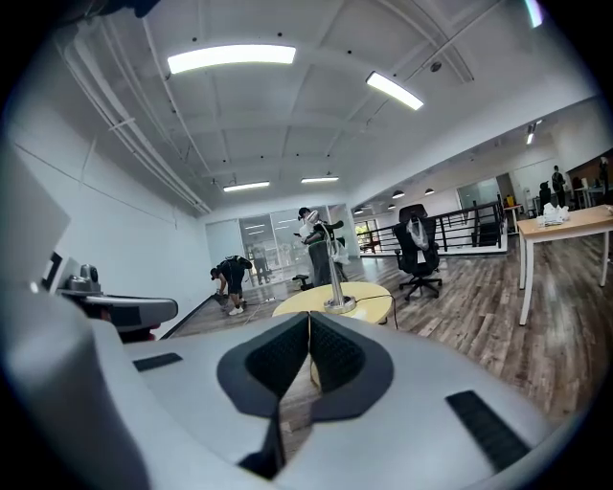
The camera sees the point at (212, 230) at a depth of 418 cm.
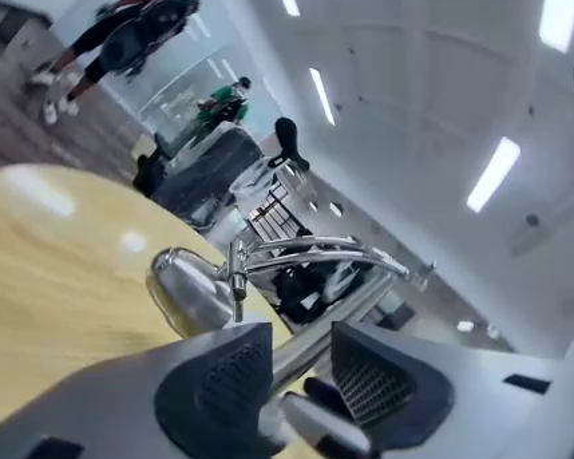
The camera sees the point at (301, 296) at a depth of 160 cm.
